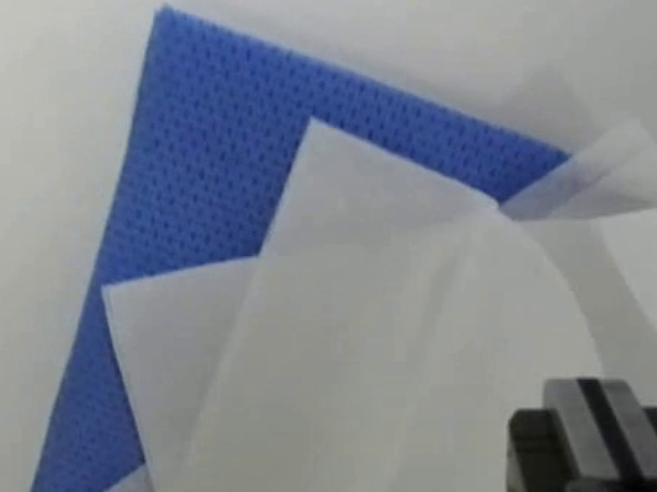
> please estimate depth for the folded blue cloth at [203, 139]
It's about 26.3 centimeters away.
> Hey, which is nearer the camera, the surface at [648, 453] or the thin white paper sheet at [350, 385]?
The surface at [648, 453] is nearer.
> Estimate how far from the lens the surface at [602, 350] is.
It's roughly 26.0 centimeters from the lens.
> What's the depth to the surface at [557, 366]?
Around 26.4 centimeters.
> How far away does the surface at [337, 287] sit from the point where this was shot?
It's 26.6 centimeters away.
